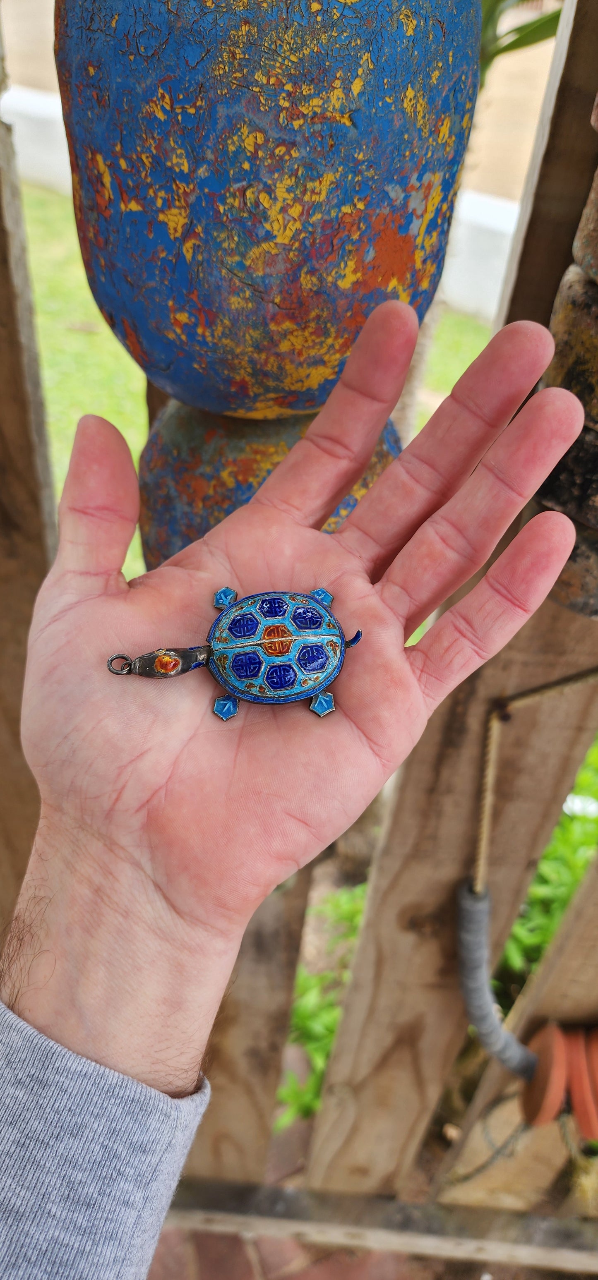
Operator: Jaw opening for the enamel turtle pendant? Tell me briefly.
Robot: Around 3.4 cm across.
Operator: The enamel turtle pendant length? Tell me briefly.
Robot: close to 8.0 cm
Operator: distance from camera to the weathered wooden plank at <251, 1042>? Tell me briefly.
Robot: 45.6 cm or so.
